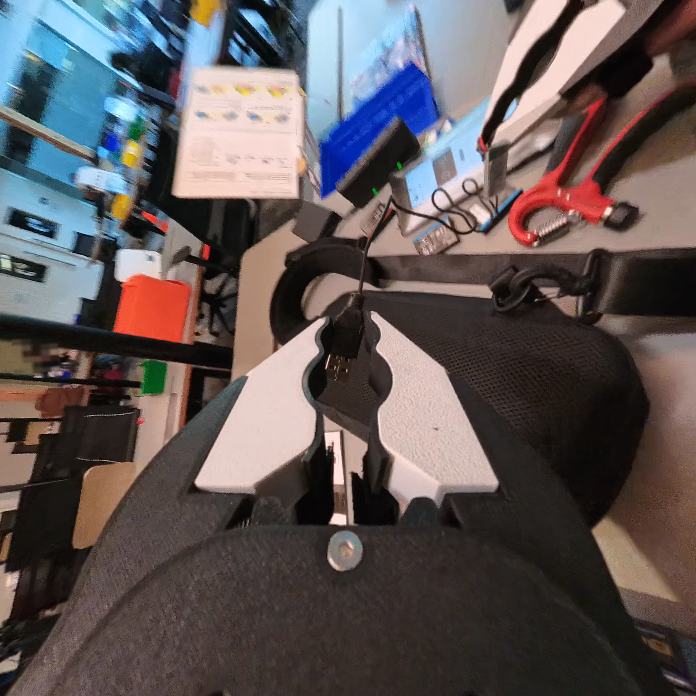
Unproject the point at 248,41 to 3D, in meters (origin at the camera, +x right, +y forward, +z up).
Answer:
(-1.019, 2.979, 3.130)

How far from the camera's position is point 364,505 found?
1.189ft

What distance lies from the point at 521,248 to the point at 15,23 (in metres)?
7.926

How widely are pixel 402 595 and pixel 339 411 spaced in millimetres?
314

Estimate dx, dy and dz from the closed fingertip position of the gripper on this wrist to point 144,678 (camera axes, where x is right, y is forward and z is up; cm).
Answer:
(-2.6, -11.4, -5.8)

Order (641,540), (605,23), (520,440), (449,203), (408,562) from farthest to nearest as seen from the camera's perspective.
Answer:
(449,203) > (641,540) > (605,23) > (520,440) > (408,562)

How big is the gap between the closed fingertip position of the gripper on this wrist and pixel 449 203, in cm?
31.8

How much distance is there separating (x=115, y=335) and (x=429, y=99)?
0.855m

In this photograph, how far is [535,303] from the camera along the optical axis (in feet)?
0.750

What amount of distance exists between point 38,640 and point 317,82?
3.384 meters

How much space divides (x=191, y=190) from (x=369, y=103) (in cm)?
47.7

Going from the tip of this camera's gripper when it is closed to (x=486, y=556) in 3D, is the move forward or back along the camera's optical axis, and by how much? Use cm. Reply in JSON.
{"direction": "back", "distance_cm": 10.3}

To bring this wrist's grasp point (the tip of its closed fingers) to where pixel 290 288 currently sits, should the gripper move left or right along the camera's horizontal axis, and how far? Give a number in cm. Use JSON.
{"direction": "left", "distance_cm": 10.3}

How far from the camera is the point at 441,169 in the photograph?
15.44 inches

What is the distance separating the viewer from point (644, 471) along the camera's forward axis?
9.30 inches

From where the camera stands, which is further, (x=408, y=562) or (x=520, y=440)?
(x=520, y=440)

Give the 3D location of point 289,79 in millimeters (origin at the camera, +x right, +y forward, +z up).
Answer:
(-163, 813, 748)

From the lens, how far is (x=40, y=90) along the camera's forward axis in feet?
15.276

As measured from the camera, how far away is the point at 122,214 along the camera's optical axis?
3879 millimetres

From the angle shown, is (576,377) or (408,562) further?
(576,377)

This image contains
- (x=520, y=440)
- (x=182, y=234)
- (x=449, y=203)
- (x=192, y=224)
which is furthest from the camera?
(x=182, y=234)

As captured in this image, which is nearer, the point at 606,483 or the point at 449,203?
the point at 606,483

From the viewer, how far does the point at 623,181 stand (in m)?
0.277

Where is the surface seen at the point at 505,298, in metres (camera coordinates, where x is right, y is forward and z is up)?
(0.132, 0.244, 0.042)

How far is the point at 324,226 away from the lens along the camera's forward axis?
0.525 metres

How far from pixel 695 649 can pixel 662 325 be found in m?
0.228

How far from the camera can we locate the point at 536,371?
0.710 ft
